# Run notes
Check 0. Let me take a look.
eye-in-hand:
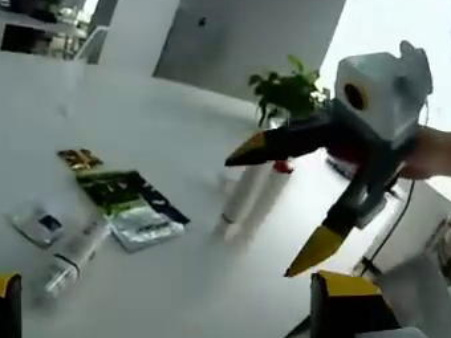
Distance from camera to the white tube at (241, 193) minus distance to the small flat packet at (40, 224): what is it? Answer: 11.7 centimetres
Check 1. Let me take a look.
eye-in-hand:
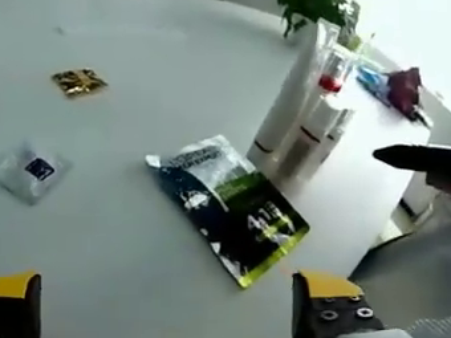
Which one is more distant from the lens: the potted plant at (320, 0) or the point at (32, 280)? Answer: The potted plant at (320, 0)
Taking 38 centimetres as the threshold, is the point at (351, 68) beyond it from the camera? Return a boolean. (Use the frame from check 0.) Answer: False
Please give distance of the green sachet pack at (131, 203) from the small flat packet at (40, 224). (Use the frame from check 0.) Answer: 13.9 centimetres
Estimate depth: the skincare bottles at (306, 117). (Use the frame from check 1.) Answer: 27.8 centimetres
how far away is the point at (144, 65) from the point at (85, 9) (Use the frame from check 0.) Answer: 338.0 centimetres
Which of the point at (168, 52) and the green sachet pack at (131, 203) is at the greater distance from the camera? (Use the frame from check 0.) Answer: The point at (168, 52)
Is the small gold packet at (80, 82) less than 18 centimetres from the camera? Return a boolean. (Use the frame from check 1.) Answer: False
